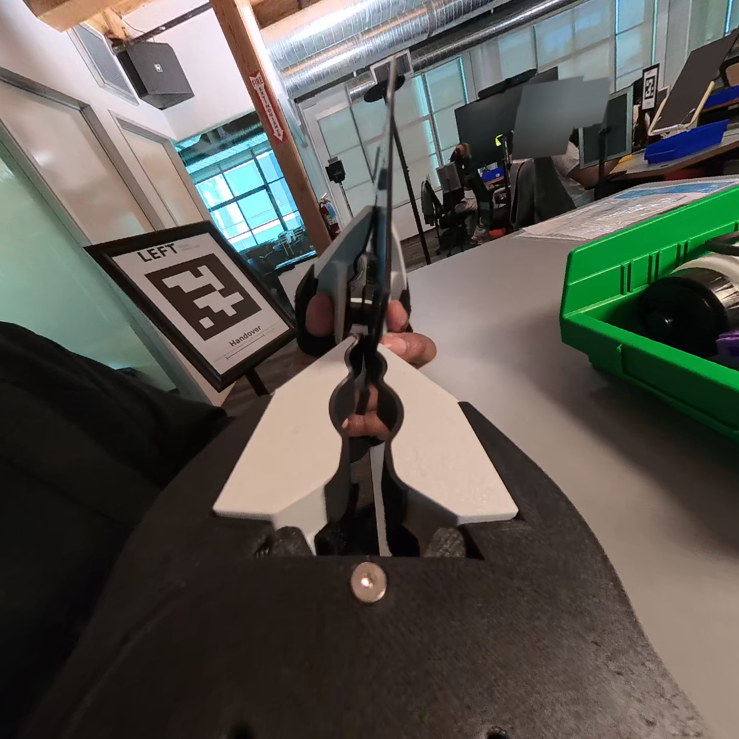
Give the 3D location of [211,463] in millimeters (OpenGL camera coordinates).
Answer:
(-38, -23, -74)

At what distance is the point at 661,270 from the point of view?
25.5cm

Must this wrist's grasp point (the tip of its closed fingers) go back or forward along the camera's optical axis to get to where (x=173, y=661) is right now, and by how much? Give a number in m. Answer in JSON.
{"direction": "back", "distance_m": 0.111}

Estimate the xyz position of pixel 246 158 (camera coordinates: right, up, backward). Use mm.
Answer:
(-1892, 3247, -4769)

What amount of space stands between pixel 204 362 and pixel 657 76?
4065 millimetres

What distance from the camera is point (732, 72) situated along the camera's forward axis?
331.2cm

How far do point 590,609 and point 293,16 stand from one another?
5.280 m

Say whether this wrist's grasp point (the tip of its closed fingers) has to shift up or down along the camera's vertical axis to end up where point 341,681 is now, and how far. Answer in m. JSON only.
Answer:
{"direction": "down", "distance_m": 0.056}

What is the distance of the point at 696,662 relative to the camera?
0.119 metres

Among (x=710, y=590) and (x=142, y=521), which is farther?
(x=710, y=590)

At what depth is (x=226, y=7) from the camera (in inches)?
86.49

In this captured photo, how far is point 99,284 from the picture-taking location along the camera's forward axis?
205.2 centimetres

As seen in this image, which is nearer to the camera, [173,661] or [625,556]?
[173,661]

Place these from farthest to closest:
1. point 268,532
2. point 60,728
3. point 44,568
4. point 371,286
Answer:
point 44,568 > point 371,286 > point 268,532 > point 60,728

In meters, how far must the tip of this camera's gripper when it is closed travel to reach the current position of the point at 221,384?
0.482

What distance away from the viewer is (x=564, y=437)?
0.739 feet

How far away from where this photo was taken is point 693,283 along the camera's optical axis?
0.210 m

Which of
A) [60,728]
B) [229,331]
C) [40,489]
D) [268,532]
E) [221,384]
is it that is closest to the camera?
[60,728]

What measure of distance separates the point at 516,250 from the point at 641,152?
2.753m

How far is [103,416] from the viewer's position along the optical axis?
32.3 cm

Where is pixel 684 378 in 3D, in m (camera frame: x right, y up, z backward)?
(0.180, -0.005, -0.177)

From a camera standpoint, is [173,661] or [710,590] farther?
[710,590]

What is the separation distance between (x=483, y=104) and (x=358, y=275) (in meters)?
5.817

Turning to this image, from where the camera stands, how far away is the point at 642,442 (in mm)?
202

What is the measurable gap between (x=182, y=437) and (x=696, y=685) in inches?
17.63

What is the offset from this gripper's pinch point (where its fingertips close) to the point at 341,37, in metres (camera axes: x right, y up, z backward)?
(-0.327, 3.912, -3.510)

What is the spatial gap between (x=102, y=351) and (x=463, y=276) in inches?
93.27
